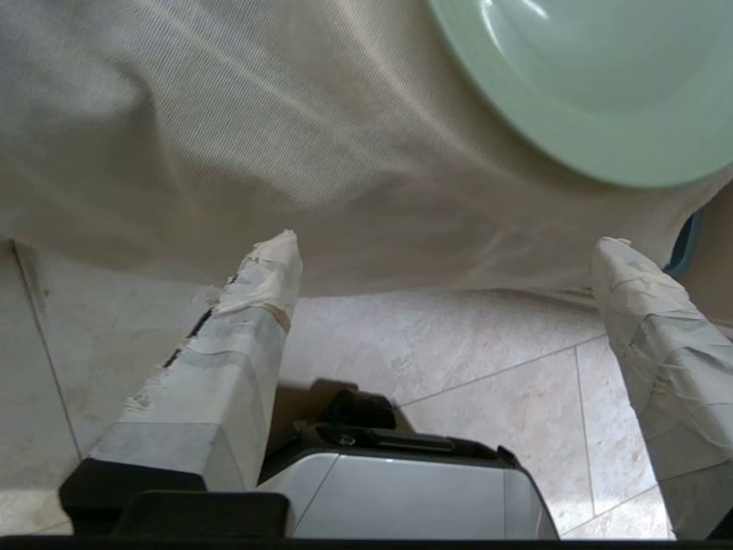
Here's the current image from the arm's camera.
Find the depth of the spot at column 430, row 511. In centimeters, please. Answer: 44.8cm
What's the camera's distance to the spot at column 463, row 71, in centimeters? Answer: 15.9cm
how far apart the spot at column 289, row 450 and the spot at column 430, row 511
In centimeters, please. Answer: 14.2cm
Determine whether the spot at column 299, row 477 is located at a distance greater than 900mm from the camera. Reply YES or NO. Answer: NO
